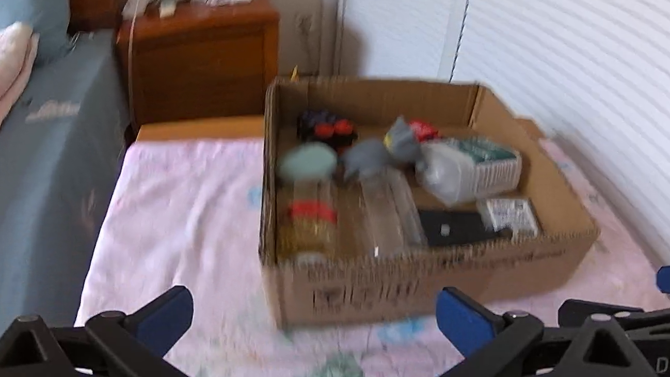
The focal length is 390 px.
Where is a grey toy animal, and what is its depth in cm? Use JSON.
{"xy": [400, 147], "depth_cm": 32.1}
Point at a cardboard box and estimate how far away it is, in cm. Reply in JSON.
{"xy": [357, 286], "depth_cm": 23.1}
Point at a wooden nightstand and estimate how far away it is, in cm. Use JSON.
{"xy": [205, 60], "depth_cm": 103.4}
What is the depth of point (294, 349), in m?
0.252
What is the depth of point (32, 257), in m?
0.399
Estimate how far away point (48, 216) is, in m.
0.464
